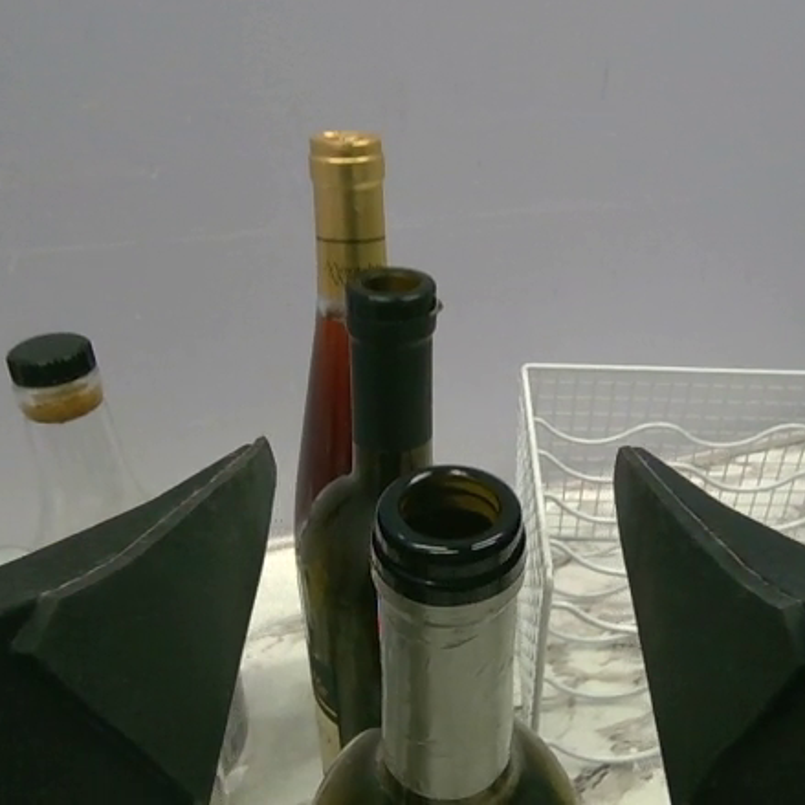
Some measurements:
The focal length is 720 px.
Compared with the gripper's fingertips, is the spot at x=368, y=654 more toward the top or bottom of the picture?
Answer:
Bottom
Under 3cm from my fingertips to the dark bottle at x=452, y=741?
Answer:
No
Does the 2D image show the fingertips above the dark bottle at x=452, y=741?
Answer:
Yes
